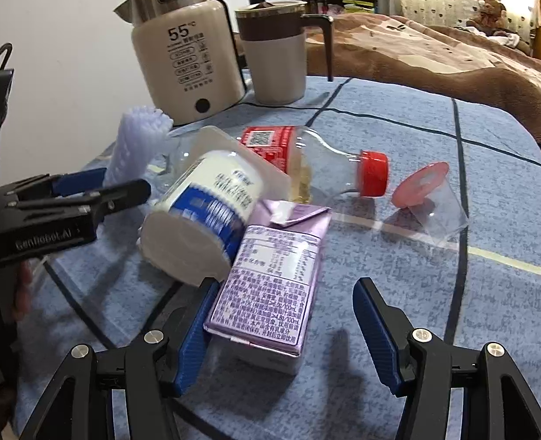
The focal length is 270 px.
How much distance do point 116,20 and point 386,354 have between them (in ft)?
4.568

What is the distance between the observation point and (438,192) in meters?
0.176

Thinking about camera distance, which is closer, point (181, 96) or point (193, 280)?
point (193, 280)

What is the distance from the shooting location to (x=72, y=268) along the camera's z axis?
18.7 centimetres

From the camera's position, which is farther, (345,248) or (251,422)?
(345,248)

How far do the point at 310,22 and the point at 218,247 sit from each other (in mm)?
292

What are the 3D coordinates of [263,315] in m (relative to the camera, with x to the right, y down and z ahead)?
(-0.003, 0.034, 0.091)

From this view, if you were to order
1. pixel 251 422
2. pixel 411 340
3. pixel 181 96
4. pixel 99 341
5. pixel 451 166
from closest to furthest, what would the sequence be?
pixel 411 340, pixel 251 422, pixel 99 341, pixel 451 166, pixel 181 96

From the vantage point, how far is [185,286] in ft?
0.529

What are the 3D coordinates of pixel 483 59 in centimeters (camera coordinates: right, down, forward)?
(83.2, -64.0, 65.8)

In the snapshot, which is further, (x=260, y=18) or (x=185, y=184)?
(x=260, y=18)

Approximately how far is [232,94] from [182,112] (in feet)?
0.244

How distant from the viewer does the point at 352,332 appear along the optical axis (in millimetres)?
126

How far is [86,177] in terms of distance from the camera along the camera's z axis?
0.635 ft

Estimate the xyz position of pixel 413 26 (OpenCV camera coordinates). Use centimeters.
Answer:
(76.7, -106.2, 102.9)

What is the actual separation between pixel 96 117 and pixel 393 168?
48.31 inches

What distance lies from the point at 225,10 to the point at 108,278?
0.351 m

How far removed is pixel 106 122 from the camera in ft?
3.299

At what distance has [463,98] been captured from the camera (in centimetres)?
35.9

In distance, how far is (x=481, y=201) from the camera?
0.162 m

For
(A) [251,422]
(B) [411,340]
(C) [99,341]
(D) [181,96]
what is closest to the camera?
(B) [411,340]

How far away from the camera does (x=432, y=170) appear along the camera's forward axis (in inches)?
5.47

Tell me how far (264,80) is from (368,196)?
9.11 inches
